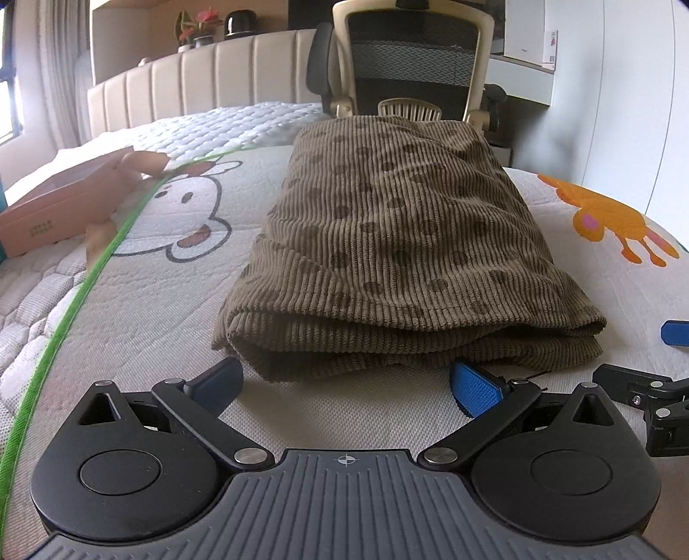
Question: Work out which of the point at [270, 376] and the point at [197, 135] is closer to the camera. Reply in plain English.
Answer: Going with the point at [270, 376].

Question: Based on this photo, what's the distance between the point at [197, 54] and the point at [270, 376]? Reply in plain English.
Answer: Close to 1.678m.

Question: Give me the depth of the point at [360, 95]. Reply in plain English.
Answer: Maybe 0.910m.

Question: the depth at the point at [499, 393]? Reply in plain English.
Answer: Around 0.092m.

